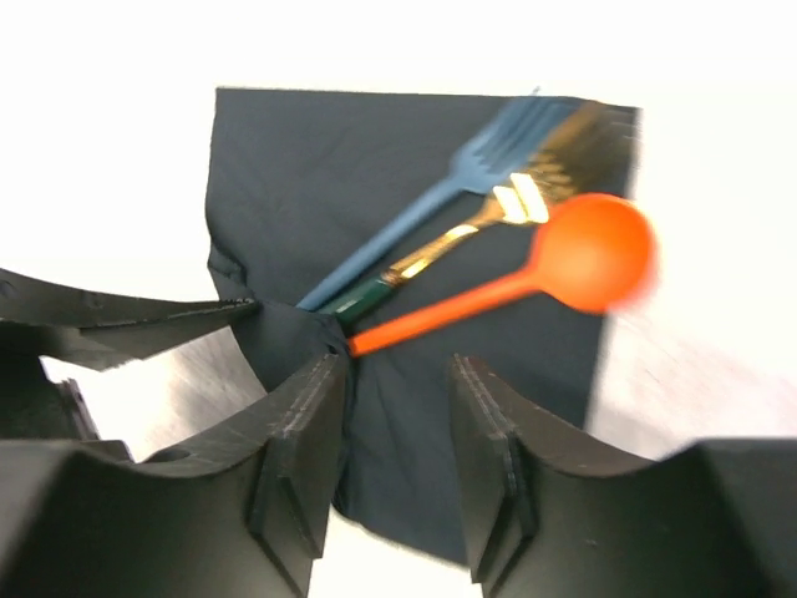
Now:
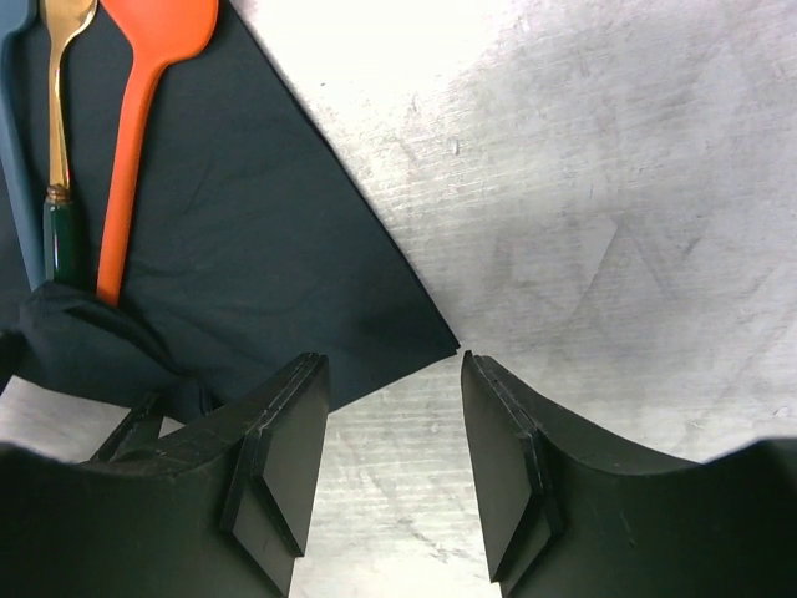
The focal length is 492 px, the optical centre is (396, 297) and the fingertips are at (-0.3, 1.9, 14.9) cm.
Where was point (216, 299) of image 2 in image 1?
[419, 420]
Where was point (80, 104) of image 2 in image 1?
[463, 252]
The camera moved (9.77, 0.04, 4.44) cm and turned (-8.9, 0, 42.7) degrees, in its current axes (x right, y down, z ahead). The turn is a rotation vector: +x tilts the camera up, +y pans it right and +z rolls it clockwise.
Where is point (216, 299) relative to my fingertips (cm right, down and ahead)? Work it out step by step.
In image 1: (419, 420)
Lens distortion: small
With the camera's turn undone = (419, 420) rotated by (8.9, 0, -42.7) degrees = (467, 301)
Parallax in x = 467 − 216 = 251 px
Pixels from centre = 467 − 396 = 71 px
Depth = (focal length × move right − pixels from centre × move ahead) / parallax = (492 × 9.77 − 71 × 4.44) / 251 = (4806.84 − 315.24) / 251 = 4491.6 / 251 = 17.9 cm
Right of the camera = (x − centre x) × depth / focal length = (216 − 396) × 17.9 / 492 = -6.5 cm
Down from the camera = (y − centre y) × depth / focal length = (299 − 297) × 17.9 / 492 = 0.1 cm
Offset = (right, down, depth) − fingertips = (-6.5, 0.1, 17.9) − (-0.3, 1.9, 14.9) = (-6.2, -1.8, 3.0) cm
Between the fingers? no
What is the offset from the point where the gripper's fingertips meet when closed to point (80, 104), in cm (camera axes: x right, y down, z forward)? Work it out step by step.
In image 1: (463, 252)
Lens distortion: small
With the camera's turn undone = (463, 252) rotated by (8.9, 0, -42.7) degrees = (387, 145)
Parallax in x = 387 − 80 = 307 px
Pixels from centre = 387 − 396 = -9 px
Depth = (focal length × move right − pixels from centre × move ahead) / parallax = (492 × 9.77 − (-9) × 4.44) / 307 = (4806.84 − (-39.96)) / 307 = 4846.8 / 307 = 15.8 cm
Right of the camera ≈ -10.3 cm
Down from the camera ≈ -6.3 cm
Offset = (right, down, depth) − fingertips = (-10.3, -6.3, 15.8) − (-0.3, 1.9, 14.9) = (-10.0, -8.2, 0.9) cm
Between the fingers? no
